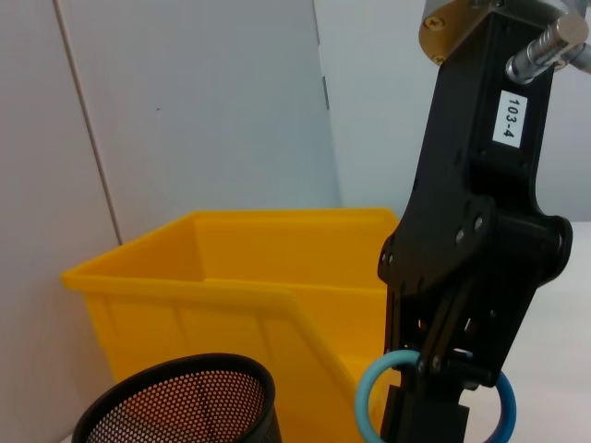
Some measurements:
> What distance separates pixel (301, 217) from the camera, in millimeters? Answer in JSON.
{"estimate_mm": 428}
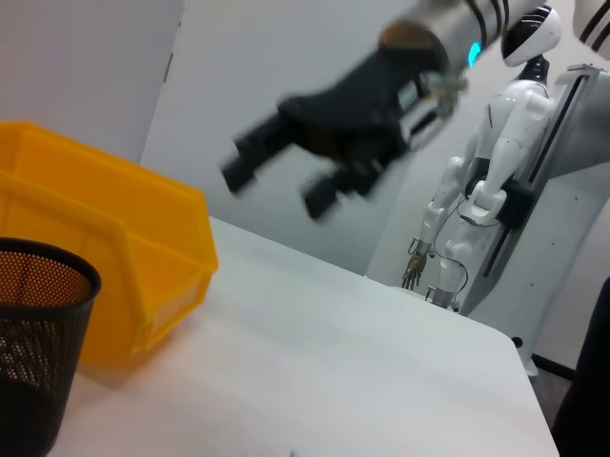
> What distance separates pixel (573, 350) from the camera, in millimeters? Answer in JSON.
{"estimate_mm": 2524}
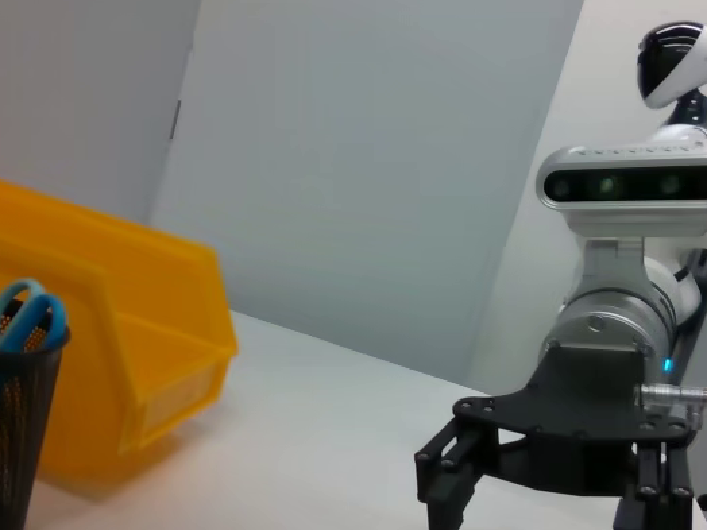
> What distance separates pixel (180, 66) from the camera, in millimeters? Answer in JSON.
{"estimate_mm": 888}
